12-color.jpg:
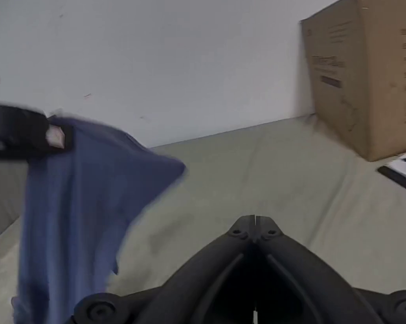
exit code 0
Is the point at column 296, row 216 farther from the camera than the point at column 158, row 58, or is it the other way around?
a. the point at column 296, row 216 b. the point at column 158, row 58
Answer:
b
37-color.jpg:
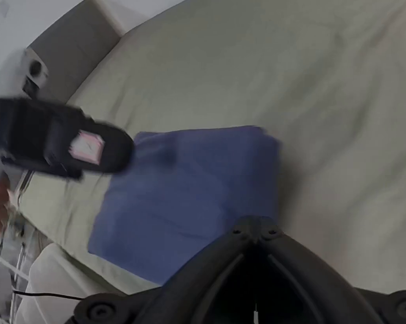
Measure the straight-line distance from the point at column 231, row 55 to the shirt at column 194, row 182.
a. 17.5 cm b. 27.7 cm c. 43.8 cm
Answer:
b
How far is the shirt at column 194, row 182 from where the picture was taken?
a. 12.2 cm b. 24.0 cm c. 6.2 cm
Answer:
b
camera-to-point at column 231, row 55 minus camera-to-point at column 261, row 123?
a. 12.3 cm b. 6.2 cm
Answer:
a
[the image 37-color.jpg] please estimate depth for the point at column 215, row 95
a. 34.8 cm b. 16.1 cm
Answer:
a
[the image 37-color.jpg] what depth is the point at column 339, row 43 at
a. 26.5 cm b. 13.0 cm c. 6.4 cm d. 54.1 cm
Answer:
a
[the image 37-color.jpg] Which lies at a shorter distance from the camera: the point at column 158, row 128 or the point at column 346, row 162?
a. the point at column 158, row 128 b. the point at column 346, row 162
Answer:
b
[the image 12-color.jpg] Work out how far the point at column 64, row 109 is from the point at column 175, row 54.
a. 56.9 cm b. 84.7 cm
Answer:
b
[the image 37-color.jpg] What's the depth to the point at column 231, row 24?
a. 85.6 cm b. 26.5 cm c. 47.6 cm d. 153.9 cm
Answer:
c
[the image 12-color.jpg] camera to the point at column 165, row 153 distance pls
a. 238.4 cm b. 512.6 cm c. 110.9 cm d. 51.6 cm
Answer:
c
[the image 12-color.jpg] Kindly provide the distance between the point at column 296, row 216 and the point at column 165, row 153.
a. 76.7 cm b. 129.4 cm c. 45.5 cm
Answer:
a
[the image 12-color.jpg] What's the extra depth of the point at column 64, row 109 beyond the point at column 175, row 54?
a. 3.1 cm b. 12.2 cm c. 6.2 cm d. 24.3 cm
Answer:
d
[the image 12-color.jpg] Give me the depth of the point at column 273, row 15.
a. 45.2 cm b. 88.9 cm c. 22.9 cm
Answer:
b
